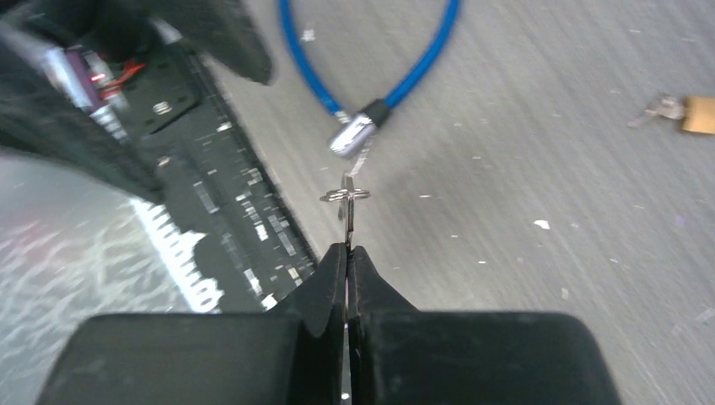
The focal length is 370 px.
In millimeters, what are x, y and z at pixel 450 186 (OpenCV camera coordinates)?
(89, -19, 333)

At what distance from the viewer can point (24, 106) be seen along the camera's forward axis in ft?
0.283

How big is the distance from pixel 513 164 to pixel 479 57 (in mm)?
101

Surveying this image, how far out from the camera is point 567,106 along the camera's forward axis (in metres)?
0.321

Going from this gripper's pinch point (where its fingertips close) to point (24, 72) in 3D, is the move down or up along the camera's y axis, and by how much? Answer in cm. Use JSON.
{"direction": "up", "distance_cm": 4.8}

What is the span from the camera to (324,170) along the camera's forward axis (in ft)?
1.140

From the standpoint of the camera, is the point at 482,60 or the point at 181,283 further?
the point at 181,283

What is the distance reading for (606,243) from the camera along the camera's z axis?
0.317 meters

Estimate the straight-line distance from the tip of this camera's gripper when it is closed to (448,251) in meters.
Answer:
0.207

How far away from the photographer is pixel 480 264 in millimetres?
331

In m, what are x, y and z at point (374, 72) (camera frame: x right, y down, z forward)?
(0.020, -0.126, 0.341)

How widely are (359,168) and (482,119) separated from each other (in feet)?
0.394

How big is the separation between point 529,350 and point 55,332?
493 millimetres

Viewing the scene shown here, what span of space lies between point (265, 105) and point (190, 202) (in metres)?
0.121

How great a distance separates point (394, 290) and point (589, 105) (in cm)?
32.0

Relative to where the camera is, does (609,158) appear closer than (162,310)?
Yes

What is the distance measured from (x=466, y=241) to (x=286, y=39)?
253 mm

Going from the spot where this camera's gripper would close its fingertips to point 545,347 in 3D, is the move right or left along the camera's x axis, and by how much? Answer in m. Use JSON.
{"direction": "right", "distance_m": 0.020}

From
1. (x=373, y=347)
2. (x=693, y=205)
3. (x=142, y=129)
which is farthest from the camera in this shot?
(x=142, y=129)

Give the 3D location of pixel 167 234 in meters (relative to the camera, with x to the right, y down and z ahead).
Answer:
(-0.186, 0.028, 0.364)

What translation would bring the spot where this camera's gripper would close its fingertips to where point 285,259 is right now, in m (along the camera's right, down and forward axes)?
(-0.062, 0.032, 0.203)

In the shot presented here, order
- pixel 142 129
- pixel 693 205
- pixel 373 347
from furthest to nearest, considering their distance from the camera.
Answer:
pixel 142 129 → pixel 693 205 → pixel 373 347

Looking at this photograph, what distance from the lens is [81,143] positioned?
0.093 meters

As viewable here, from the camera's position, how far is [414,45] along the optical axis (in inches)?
13.25

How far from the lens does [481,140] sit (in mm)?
330

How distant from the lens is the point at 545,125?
1.060 feet

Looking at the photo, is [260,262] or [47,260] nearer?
[260,262]
